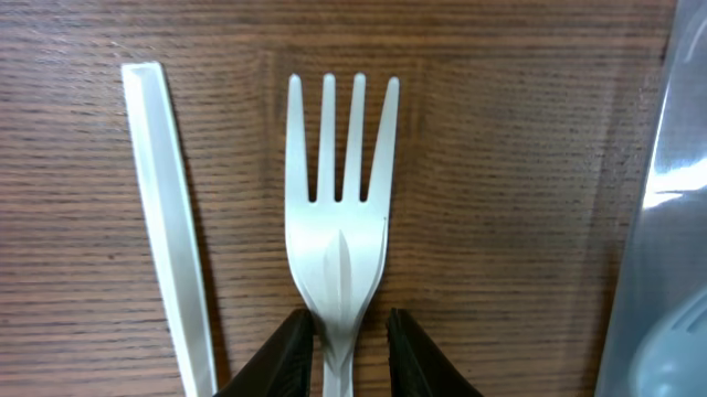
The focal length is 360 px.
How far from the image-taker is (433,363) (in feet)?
0.212

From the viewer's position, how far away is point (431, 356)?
67 millimetres

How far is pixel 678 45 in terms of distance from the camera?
0.095 metres

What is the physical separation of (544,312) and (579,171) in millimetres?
44

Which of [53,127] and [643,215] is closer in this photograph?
[53,127]

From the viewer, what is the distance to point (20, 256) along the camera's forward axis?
91 millimetres

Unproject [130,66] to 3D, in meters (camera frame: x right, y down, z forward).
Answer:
(-0.052, -0.031, 0.083)

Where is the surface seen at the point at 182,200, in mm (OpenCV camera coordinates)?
(-43, 0, 90)

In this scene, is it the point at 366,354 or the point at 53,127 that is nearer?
the point at 53,127

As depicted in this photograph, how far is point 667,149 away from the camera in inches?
3.99

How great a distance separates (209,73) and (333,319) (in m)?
0.071

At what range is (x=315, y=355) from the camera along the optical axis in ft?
0.340

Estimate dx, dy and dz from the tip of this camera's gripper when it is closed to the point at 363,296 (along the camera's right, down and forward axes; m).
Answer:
(0.004, -0.007, 0.004)

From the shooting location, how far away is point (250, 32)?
84 millimetres

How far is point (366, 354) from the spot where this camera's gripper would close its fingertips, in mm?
17

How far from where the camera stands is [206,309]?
9.7 cm

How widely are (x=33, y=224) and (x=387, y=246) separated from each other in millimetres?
90

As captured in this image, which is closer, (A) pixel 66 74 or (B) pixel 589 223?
(A) pixel 66 74

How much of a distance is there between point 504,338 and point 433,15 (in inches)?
3.72

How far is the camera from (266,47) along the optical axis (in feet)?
0.281

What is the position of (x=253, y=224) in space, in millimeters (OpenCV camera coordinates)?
(-27, 7, 95)

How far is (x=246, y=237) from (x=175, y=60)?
0.047 meters

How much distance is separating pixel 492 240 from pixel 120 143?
0.101m

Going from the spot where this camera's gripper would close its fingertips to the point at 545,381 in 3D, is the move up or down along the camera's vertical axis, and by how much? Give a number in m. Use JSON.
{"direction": "down", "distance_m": 0.025}

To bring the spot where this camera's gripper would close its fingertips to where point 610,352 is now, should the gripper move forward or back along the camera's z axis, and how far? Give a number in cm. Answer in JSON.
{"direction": "forward", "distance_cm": 1.8}
